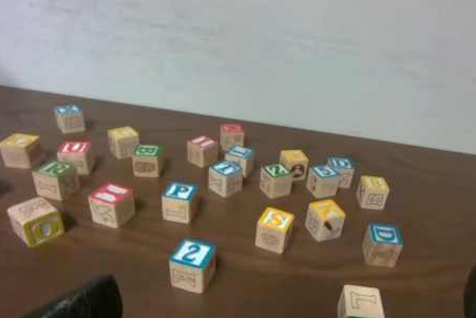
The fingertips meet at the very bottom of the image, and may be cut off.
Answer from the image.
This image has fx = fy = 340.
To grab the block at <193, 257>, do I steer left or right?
Left
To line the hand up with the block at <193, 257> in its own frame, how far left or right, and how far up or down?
Left: 81 millimeters, down: 104 millimeters
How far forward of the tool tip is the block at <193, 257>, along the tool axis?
Approximately 159 millimeters
